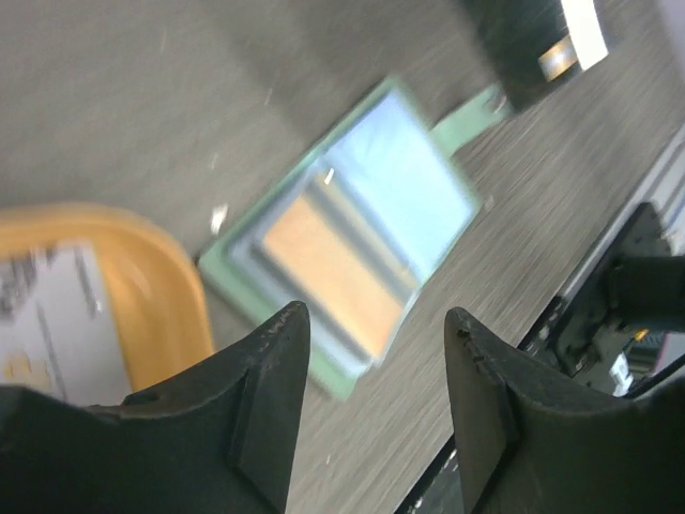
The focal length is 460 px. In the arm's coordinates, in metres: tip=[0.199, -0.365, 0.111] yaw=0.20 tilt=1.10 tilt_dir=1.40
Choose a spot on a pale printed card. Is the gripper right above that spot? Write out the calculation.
Pale printed card: pixel (10, 311)
Going straight down, the gripper lands at: (264, 313)
Offset right in the image ≈ -0.099 m
Offset up in the image ≈ 0.002 m
Image right, in the arm's axes = (cos(yaw), sin(yaw)) = (cos(0.20), sin(0.20)) = (0.980, 0.199)
Image up, in the arm's axes = (-sin(yaw), cos(yaw)) = (-0.199, 0.980)
Move = offset right · image right + offset up · image up = -0.099 · (0.980, 0.199) + 0.002 · (-0.199, 0.980) = (-0.097, -0.018) m
Goal = tip + move = (0.199, -0.365) + (-0.097, -0.018) = (0.102, -0.383) m
Distance to move = √((-0.097)² + (-0.018)²) = 0.099 m
Lined up (within 0.02 m)? 0.099 ≥ 0.02, so no
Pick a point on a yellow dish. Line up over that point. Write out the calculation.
Yellow dish: pixel (170, 281)
Going straight down, the gripper lands at: (264, 313)
Offset right in the image ≈ -0.046 m
Offset up in the image ≈ 0.013 m
Image right, in the arm's axes = (cos(yaw), sin(yaw)) = (cos(0.20), sin(0.20)) = (0.980, 0.199)
Image up, in the arm's axes = (-sin(yaw), cos(yaw)) = (-0.199, 0.980)
Move = offset right · image right + offset up · image up = -0.046 · (0.980, 0.199) + 0.013 · (-0.199, 0.980) = (-0.048, 0.004) m
Goal = tip + move = (0.199, -0.365) + (-0.048, 0.004) = (0.151, -0.361) m
Distance to move = √((-0.048)² + 0.004²) = 0.048 m
Already lined up (within 0.02 m)? 0.048 ≥ 0.02, so no
